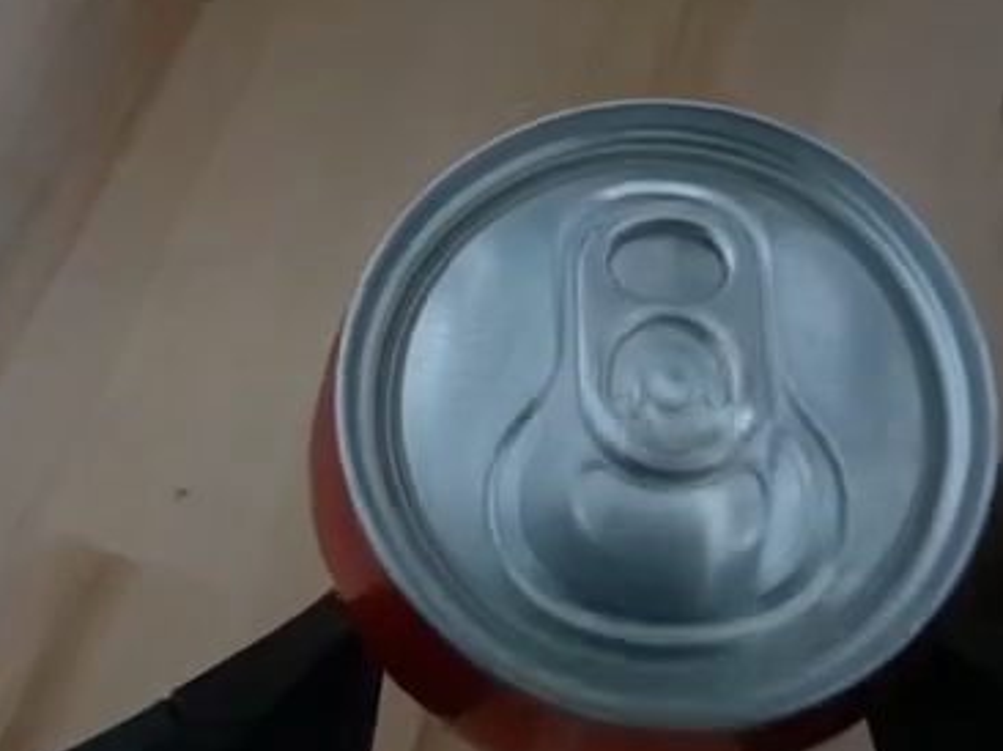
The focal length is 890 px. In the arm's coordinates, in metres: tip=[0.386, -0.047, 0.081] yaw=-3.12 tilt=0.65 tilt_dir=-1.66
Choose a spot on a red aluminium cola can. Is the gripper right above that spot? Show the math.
Red aluminium cola can: pixel (656, 437)
Going straight down, the gripper lands at: (625, 637)
Error right in the picture ~ -0.004 m
Error up in the picture ~ 0.012 m
Picture right, in the arm's axes = (cos(yaw), sin(yaw)) = (cos(-3.12), sin(-3.12)) = (-1.000, -0.022)
Picture up, in the arm's axes = (-sin(yaw), cos(yaw)) = (0.022, -1.000)
Move = error right * picture right + error up * picture up = -0.004 * (-1.000, -0.022) + 0.012 * (0.022, -1.000) = (0.004, -0.012) m
Target = tip + move = (0.386, -0.047) + (0.004, -0.012) = (0.390, -0.059) m
Distance to move = sqrt(0.004**2 + (-0.012)**2) = 0.013 m
Lined up (within 0.02 m)? 0.013 < 0.02, so yes
